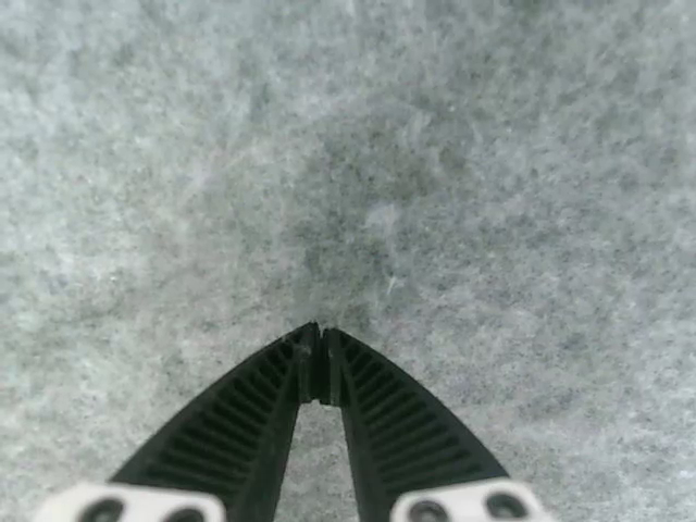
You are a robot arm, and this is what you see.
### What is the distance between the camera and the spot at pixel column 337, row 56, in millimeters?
120 millimeters

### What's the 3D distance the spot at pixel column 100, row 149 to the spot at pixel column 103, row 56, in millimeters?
22 millimeters

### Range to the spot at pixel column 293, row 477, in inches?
6 inches

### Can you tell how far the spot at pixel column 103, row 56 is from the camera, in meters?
0.12 meters

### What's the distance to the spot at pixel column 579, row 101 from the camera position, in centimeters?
12 centimeters

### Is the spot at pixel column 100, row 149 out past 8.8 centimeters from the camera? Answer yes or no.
Yes

